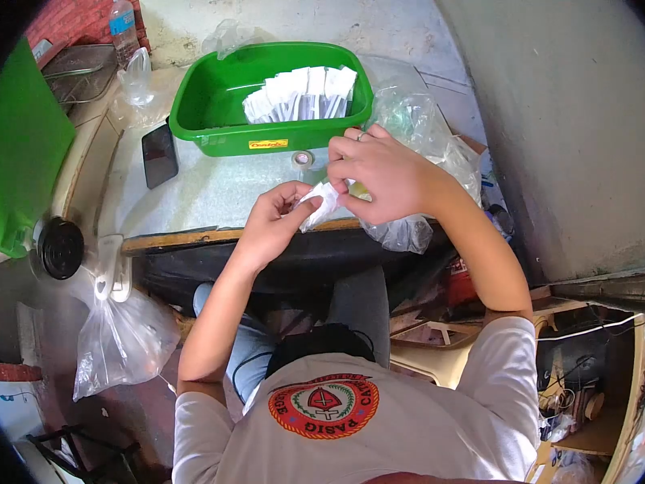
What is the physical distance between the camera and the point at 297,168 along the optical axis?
47.3cm

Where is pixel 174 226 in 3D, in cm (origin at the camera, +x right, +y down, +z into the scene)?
(-28.5, -3.2, 41.5)

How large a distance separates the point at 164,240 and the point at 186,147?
0.713ft

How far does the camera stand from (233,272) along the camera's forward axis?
0.906 feet

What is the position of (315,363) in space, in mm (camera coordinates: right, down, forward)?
(-15, 214, 402)

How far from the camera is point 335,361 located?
1.325 ft

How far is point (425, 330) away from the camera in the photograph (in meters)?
1.122

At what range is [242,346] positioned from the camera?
550mm

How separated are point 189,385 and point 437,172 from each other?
17.15 inches

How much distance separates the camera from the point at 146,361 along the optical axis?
44.7cm

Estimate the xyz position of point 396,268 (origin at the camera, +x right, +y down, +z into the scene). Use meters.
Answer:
(0.264, 0.095, 0.850)

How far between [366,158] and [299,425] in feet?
0.997

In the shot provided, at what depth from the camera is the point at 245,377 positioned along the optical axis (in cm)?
51.5

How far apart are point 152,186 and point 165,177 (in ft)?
0.115

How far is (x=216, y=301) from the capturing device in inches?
11.05

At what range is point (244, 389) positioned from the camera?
51.0 cm
